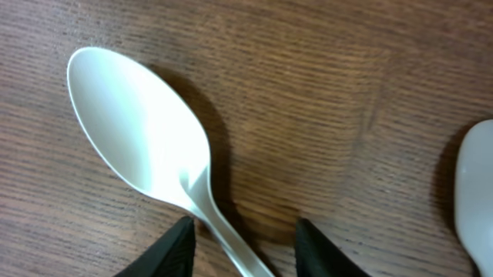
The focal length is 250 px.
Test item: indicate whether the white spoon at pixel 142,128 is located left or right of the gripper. Left
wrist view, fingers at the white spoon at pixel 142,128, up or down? Up
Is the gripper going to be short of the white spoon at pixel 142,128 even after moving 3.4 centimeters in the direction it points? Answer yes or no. No
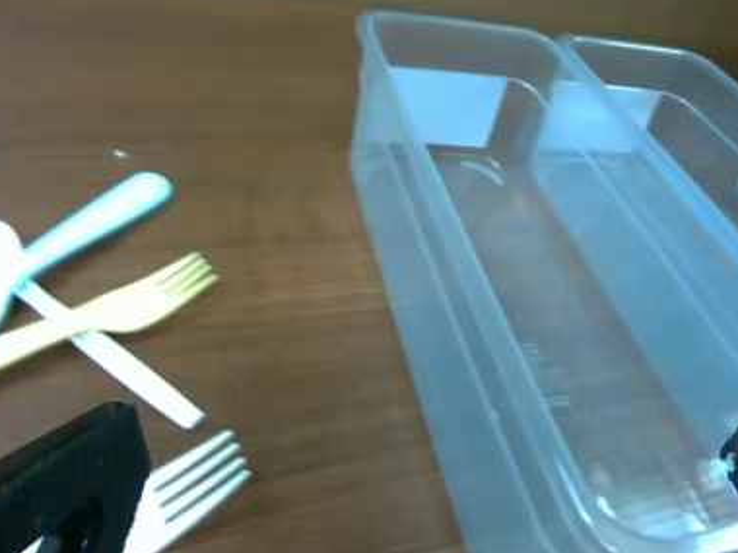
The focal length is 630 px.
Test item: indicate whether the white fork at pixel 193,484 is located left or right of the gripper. Left
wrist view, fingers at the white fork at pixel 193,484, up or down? Down
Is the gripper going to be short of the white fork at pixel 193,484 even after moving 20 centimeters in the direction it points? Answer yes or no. No
